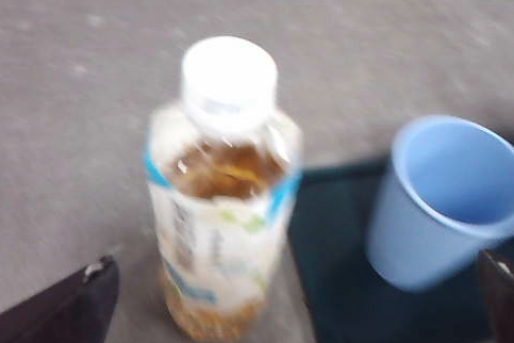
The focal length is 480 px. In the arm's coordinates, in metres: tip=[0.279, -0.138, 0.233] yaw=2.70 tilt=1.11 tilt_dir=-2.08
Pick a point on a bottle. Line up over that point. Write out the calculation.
Bottle: at (224, 150)
Spot straight below the gripper: below the image
Gap right in the image ≈ -0.025 m
Gap up in the image ≈ 0.053 m
Image right, in the arm's axes = (cos(yaw), sin(yaw)) = (cos(2.70), sin(2.70)) = (-0.904, 0.427)
Image up, in the arm's axes = (-sin(yaw), cos(yaw)) = (-0.427, -0.904)
Move = gap right · image right + gap up · image up = -0.025 · (-0.904, 0.427) + 0.053 · (-0.427, -0.904) = (0.000, -0.059) m
Goal = tip + move = (0.279, -0.138) + (0.000, -0.059) = (0.279, -0.197) m
Length of the move = √(0.000² + (-0.059)²) = 0.059 m
Lined up already (within 0.02 m)? 0.059 ≥ 0.02, so no
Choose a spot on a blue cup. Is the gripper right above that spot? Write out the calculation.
Blue cup: at (460, 192)
Spot straight below the gripper: below the image
Gap right in the image ≈ 0.128 m
Gap up in the image ≈ 0.143 m
Image right, in the arm's axes = (cos(yaw), sin(yaw)) = (cos(2.70), sin(2.70)) = (-0.904, 0.427)
Image up, in the arm's axes = (-sin(yaw), cos(yaw)) = (-0.427, -0.904)
Move = gap right · image right + gap up · image up = 0.128 · (-0.904, 0.427) + 0.143 · (-0.427, -0.904) = (-0.177, -0.075) m
Goal = tip + move = (0.279, -0.138) + (-0.177, -0.075) = (0.102, -0.213) m
Length of the move = √((-0.177)² + (-0.075)²) = 0.192 m
Lined up (within 0.02 m)? 0.192 ≥ 0.02, so no
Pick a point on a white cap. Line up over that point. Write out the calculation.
White cap: at (229, 72)
Spot straight below the gripper: below the image
Gap right in the image ≈ -0.025 m
Gap up in the image ≈ 0.065 m
Image right, in the arm's axes = (cos(yaw), sin(yaw)) = (cos(2.70), sin(2.70)) = (-0.904, 0.427)
Image up, in the arm's axes = (-sin(yaw), cos(yaw)) = (-0.427, -0.904)
Move = gap right · image right + gap up · image up = -0.025 · (-0.904, 0.427) + 0.065 · (-0.427, -0.904) = (-0.005, -0.069) m
Goal = tip + move = (0.279, -0.138) + (-0.005, -0.069) = (0.274, -0.207) m
Length of the move = √((-0.005)² + (-0.069)²) = 0.069 m
Lined up already (within 0.02 m)? 0.069 ≥ 0.02, so no
